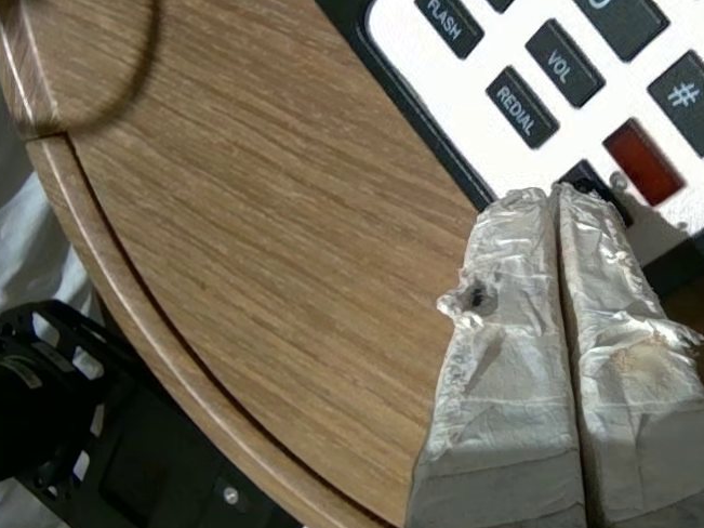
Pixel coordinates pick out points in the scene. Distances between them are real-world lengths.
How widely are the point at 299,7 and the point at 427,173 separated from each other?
58mm

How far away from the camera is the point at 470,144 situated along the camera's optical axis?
0.444ft

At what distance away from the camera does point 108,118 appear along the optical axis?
263 mm

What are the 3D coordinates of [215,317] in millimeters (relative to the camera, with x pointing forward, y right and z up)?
(256, -46, -19)

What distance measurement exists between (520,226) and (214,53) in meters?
0.140

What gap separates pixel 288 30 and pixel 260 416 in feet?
0.434

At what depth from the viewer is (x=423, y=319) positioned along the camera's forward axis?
20.2 centimetres

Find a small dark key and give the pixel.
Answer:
[592,179]

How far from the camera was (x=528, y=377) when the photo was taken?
3.54 inches

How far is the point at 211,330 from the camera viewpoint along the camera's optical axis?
25.9cm

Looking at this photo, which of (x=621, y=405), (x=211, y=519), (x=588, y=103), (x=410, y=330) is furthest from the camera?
(x=211, y=519)

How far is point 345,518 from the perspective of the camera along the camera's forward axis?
242 mm

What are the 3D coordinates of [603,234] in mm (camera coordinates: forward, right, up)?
(111, 42, 5)

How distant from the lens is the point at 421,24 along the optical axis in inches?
5.16

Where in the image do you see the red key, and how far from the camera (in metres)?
[642,162], 0.114 metres

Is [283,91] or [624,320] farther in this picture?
[283,91]

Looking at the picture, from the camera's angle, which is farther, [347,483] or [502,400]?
[347,483]

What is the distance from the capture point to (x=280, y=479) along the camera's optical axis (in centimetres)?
25.5

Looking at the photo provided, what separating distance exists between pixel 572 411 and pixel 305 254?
0.144m
